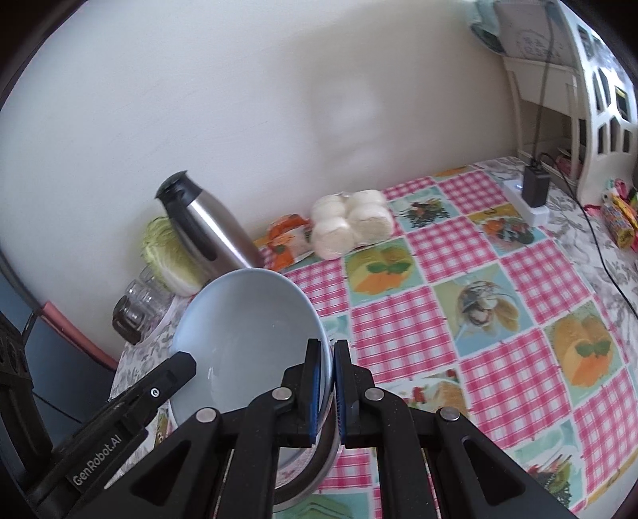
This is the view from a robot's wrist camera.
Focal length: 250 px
Looking at this photo, what's the depth of the spot at x=291, y=424? Give it in centimetres. Roughly is fine. Just the number.

7

Q: distance between the spot at x=497, y=285 and the spot at x=292, y=336? Give it in centimetres. Roughly is fine. Just the number.

30

What depth would a depth sensor at the camera report for the spot at x=497, y=285? Give it in centimetres. Roughly is fine. Just the number.

28

How far is the spot at x=200, y=353 from where the picture was taken? Give it in centimetres. Roughly is fine. Just the number.

15

how much farther is the spot at x=448, y=273 compared to the spot at x=480, y=414
Give it in centimetres. Roughly is fine. Just the number.

13

Depth estimate for the spot at x=292, y=336, please. Give it in centimetres. Roughly is fine. Just the number.

14

